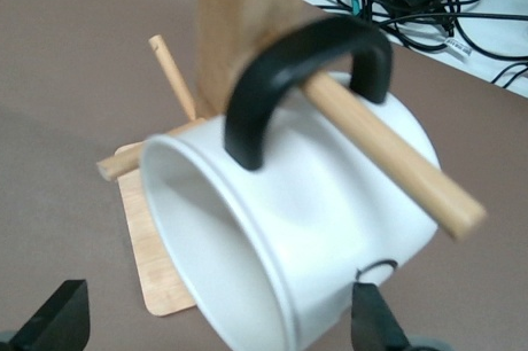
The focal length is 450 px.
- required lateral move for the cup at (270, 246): Right.
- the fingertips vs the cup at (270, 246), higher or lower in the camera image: Lower.
